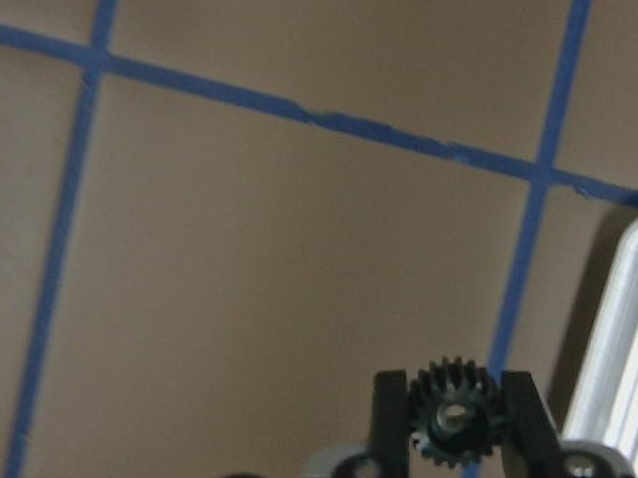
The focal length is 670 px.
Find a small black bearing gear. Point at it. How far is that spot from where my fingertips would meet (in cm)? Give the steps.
Where the fingertips would meet: at (453, 414), depth ≈ 16.0 cm
Small black bearing gear: at (454, 397), depth ≈ 13.8 cm
Forward = object depth - fingertip depth = 13.8 - 16.0 = -2.2 cm
Right of the fingertips ≈ -0.2 cm
Down from the fingertips ≈ -1.1 cm
Straight-line distance = √(forward² + right² + down²) = √((-2.2)² + (-0.2)² + (-1.1)²) = 2.5 cm
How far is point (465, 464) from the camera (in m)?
0.133
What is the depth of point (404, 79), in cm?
34.7
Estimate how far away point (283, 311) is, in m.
0.355
